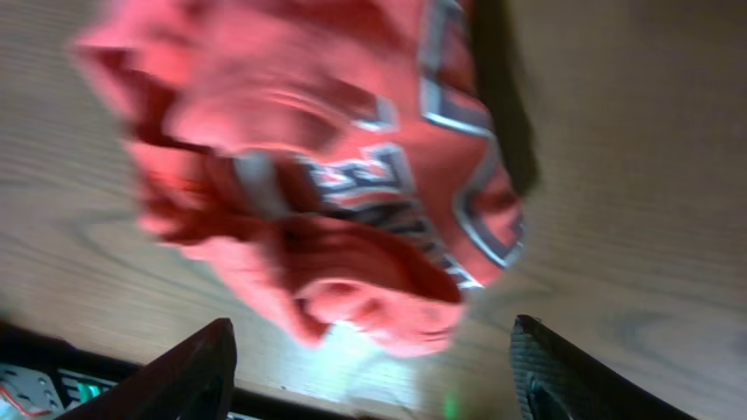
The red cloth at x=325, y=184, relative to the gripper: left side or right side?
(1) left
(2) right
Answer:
1
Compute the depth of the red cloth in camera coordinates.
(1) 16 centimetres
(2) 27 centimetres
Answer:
1
